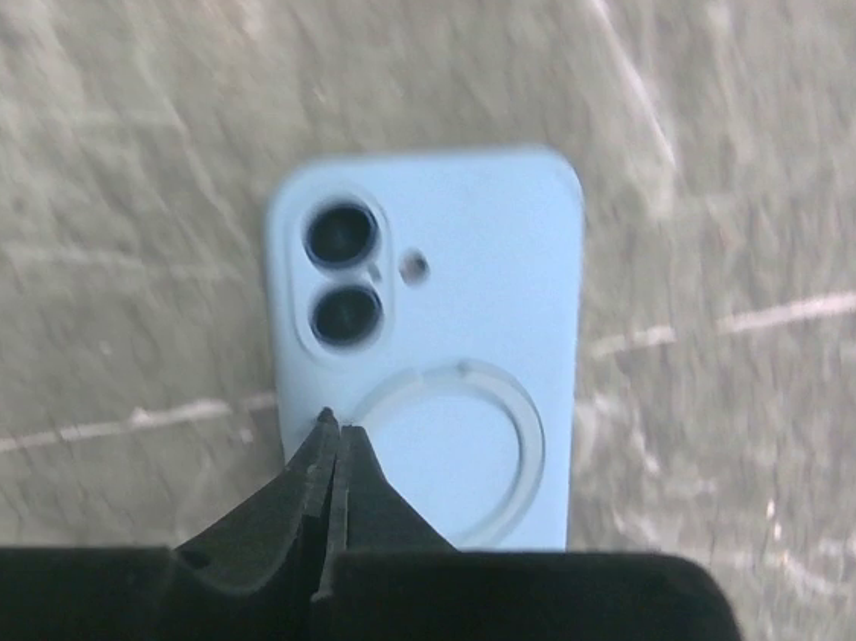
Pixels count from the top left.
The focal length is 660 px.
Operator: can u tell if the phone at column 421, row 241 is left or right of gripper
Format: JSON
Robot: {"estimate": "right"}
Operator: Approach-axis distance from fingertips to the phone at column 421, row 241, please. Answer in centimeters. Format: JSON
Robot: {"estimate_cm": 3.7}
